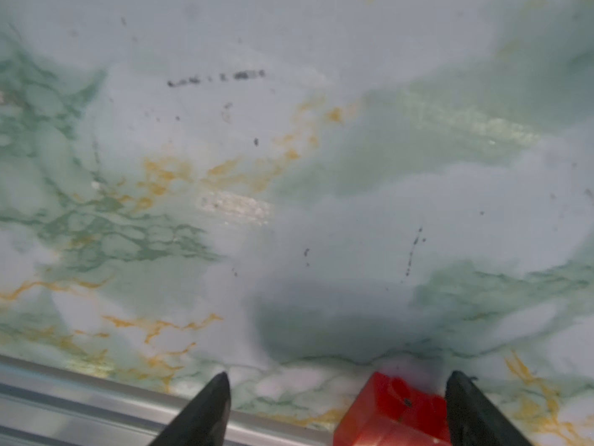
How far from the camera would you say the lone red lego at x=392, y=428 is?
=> 0.09 m.
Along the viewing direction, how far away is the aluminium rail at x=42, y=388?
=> 0.14 m.
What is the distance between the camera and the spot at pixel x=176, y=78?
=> 0.08 m.
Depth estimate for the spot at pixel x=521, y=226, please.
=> 0.07 m.
